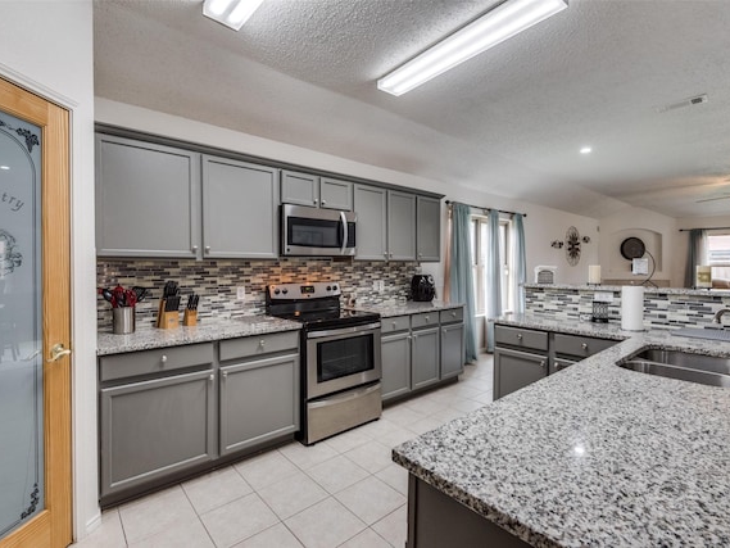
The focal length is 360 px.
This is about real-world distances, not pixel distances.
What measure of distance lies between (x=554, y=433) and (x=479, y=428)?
20 cm

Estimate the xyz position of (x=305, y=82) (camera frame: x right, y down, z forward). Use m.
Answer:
(-0.44, -1.40, 2.66)

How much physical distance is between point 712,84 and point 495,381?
2736 mm

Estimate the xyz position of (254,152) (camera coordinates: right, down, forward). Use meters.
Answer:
(-0.98, -1.08, 3.20)

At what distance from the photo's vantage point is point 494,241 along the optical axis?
5548 mm

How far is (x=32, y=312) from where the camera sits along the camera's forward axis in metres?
1.60

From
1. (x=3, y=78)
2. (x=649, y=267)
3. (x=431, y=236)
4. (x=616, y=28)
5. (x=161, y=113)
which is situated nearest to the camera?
(x=3, y=78)

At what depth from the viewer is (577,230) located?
7788 mm

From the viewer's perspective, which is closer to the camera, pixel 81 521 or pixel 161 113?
pixel 81 521

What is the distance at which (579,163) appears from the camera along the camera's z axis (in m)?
4.88

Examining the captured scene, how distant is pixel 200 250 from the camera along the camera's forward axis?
2545mm

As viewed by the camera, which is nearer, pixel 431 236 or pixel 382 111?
pixel 382 111

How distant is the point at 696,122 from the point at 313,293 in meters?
3.90

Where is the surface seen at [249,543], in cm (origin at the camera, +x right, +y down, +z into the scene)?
(-58, 134, 180)

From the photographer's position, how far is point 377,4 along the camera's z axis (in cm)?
189

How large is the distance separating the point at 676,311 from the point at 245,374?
3105mm

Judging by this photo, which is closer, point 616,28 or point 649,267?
point 616,28

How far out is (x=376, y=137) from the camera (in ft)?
11.7

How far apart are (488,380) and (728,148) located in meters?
3.74

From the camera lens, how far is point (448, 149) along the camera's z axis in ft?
13.5

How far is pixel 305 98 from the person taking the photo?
2838mm

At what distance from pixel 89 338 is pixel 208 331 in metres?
0.67

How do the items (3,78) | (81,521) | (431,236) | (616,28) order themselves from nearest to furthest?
(3,78), (81,521), (616,28), (431,236)
